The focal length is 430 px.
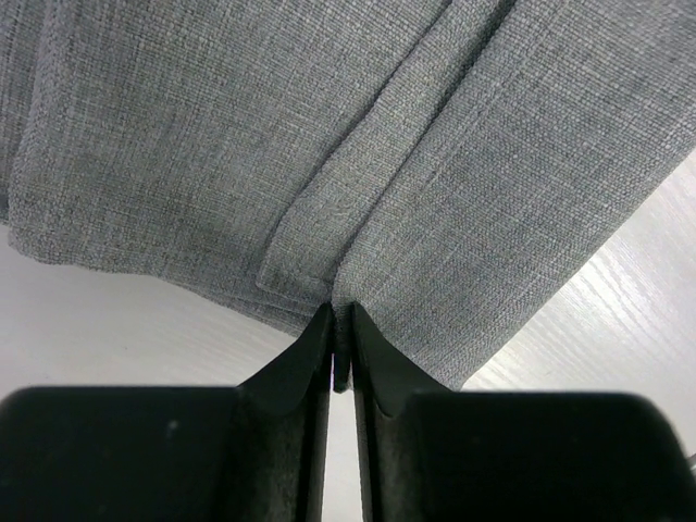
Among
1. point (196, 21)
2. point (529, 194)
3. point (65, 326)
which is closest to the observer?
point (196, 21)

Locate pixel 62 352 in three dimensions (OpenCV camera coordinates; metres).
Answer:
(-0.098, 0.031, 0.145)

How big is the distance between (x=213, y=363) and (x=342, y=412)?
5.7 centimetres

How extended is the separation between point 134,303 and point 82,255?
2.5 cm

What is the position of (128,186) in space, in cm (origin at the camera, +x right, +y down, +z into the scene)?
(-5.9, -2.1, 11.4)

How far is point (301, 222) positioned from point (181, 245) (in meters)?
0.037

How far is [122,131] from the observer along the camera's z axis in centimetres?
10.6

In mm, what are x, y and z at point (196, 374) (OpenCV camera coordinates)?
(-56, 41, 157)

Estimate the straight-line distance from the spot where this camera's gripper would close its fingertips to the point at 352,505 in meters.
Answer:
0.119

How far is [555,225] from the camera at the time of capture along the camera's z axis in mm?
123

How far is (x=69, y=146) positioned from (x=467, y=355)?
0.130 m

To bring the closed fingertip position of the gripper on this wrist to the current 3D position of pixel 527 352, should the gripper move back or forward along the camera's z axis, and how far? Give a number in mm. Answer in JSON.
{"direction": "forward", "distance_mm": 24}

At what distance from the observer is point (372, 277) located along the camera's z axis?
0.133 metres

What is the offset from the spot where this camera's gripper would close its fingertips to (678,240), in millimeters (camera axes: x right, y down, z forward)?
(124, -26, 5)

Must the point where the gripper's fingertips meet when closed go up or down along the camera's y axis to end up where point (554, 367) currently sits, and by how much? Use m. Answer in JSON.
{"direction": "down", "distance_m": 0.025}

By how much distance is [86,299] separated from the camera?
0.447 feet

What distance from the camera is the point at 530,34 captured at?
104 mm

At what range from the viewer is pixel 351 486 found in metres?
0.203

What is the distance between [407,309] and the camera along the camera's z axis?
0.455 ft

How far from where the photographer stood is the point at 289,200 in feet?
0.402

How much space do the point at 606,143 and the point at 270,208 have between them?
94mm

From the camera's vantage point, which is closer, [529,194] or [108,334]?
[529,194]

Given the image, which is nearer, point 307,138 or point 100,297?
point 307,138

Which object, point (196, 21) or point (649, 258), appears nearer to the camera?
point (196, 21)

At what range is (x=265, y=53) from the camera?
10.3 cm

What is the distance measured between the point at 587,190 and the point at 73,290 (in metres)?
0.158

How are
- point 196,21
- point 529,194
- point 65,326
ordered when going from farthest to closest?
1. point 65,326
2. point 529,194
3. point 196,21
